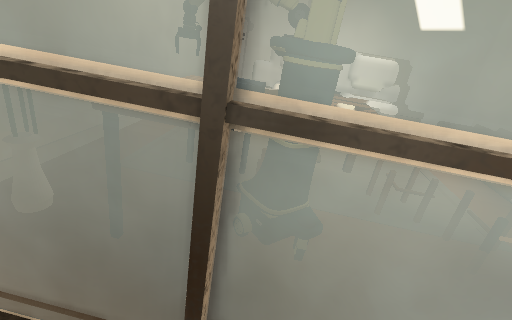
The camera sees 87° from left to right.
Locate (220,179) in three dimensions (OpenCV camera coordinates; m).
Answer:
(-0.084, 0.046, 0.641)

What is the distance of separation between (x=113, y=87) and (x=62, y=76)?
0.382 feet

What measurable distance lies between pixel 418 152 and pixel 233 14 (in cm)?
43.1

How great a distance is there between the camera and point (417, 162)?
59.2 cm

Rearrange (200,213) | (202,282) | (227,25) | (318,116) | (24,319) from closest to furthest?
1. (227,25)
2. (318,116)
3. (200,213)
4. (202,282)
5. (24,319)

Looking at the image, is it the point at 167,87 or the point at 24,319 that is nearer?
the point at 167,87

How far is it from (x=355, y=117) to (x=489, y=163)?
0.844ft

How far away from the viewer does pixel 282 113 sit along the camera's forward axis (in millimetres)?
543

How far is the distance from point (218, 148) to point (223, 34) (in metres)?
0.22

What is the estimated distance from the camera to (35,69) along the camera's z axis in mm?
583

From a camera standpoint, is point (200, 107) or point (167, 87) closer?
point (200, 107)

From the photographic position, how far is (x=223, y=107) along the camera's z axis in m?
0.54

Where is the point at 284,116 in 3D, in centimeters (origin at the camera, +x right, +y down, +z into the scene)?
(5.7, -8.6, 53.9)

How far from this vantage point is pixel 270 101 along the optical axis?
0.59m

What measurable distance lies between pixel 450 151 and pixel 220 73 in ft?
1.51

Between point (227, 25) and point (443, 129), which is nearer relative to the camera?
point (227, 25)

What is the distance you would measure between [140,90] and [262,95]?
0.26 m

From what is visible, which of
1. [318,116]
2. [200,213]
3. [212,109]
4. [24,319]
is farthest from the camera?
[24,319]

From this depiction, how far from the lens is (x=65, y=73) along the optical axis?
576 millimetres

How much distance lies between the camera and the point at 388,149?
53.1cm

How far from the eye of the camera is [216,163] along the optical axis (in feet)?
1.93

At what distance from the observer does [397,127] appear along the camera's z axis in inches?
22.49

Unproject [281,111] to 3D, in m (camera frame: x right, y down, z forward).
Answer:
(0.052, -0.100, 0.558)
